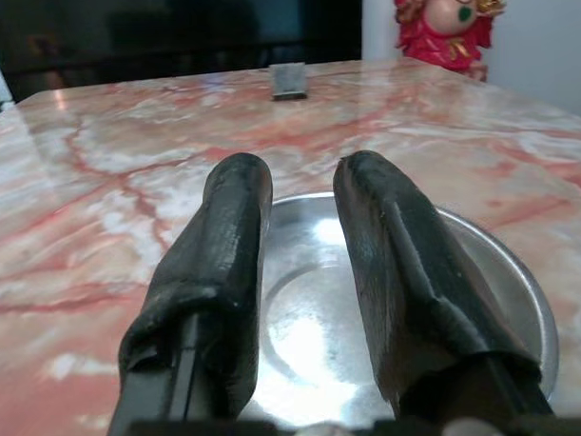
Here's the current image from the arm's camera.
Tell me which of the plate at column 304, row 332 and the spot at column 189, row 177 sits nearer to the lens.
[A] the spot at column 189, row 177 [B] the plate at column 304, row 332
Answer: [B] the plate at column 304, row 332
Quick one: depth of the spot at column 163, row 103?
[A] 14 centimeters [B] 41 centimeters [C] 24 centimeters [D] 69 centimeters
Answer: [D] 69 centimeters
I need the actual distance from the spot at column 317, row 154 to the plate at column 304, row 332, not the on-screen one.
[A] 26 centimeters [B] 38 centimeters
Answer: [A] 26 centimeters
